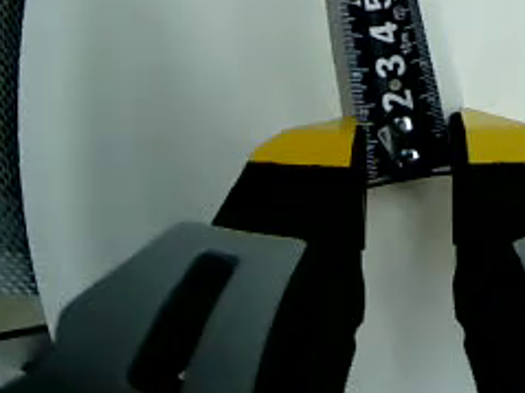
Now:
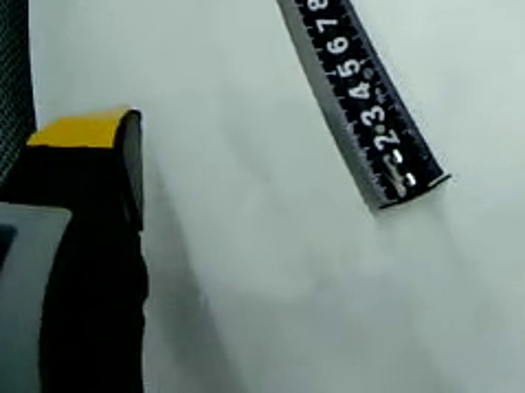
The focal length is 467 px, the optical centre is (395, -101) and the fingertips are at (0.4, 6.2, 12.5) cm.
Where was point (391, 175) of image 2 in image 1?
[391, 146]
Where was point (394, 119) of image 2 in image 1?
[414, 78]
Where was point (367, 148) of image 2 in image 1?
[372, 105]
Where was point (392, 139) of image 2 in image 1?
[405, 102]
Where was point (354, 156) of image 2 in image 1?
[353, 110]
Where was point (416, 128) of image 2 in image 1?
[437, 94]
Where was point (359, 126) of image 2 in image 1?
[369, 75]
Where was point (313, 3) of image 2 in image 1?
out of view
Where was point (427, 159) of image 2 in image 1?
[440, 136]
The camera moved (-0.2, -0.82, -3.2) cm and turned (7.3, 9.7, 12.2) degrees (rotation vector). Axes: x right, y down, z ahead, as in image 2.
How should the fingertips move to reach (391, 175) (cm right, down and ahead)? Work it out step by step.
Match in image 1: (391, 146)
Lens distortion: too large to triangulate
Estimated depth ≈ 13.3 cm
Right of the camera ≈ -0.1 cm
Down from the camera ≈ 9.0 cm
From the fingertips = (right, down, depth) - fingertips = (-0.1, 9.0, 13.3) - (0.4, 6.2, 12.5) = (-0.5, 2.8, 0.8) cm
Between the fingers? no
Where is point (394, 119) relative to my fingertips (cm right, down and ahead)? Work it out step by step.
Match in image 1: (414, 78)
Lens distortion: too large to triangulate
Estimated depth ≈ 14.5 cm
Right of the camera ≈ 0.0 cm
Down from the camera ≈ 7.4 cm
From the fingertips = (right, down, depth) - fingertips = (0.0, 7.4, 14.5) - (0.4, 6.2, 12.5) = (-0.4, 1.2, 2.0) cm
Between the fingers? no
